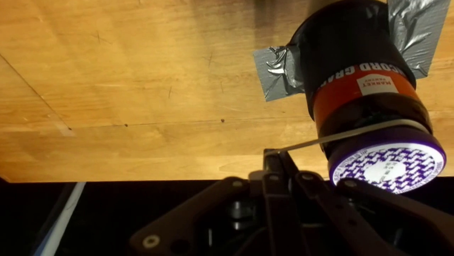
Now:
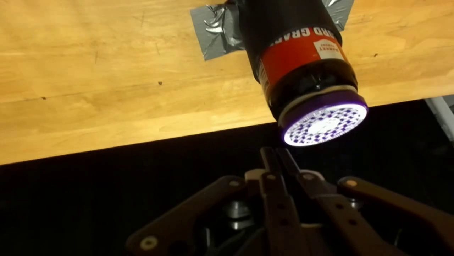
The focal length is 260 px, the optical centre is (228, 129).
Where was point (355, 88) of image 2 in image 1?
[425, 127]
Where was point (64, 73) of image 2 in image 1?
[143, 104]
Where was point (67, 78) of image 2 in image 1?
[145, 108]
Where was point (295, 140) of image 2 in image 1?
hidden
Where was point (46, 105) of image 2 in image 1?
[127, 132]
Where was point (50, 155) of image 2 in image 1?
[125, 179]
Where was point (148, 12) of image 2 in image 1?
[216, 53]
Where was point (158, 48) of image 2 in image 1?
[223, 87]
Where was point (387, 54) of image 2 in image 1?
out of view
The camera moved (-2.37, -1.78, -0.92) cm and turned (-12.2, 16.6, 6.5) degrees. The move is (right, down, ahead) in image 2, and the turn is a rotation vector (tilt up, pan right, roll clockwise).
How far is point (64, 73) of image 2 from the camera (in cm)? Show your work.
Match in image 1: (143, 104)
Lens distortion: small
Without the rotation = (143, 104) rotated by (12.2, -16.6, -6.5) degrees = (35, 54)
Disparity in x = 35 − 64 = -29 px
Pixels from centre = 35 − 228 = -193 px
Depth = (focal length × move right − pixels from centre × move ahead) ÷ disparity = (260 × (-2.37) − (-193) × (-0.92)) ÷ (-29) = (-616.2 − 177.56) ÷ (-29) = -793.76 ÷ (-29) = 27.4 cm
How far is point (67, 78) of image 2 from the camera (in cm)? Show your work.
Match in image 1: (145, 108)
Lens distortion: small
Without the rotation = (145, 108) rotated by (12.2, -16.6, -6.5) degrees = (39, 59)
Disparity in x = 39 − 67 = -28 px
Pixels from centre = 39 − 228 = -189 px
Depth = (focal length × move right − pixels from centre × move ahead) ÷ disparity = (260 × (-2.37) − (-189) × (-0.92)) ÷ (-28) = (-616.2 − 173.88) ÷ (-28) = -790.08 ÷ (-28) = 28.2 cm
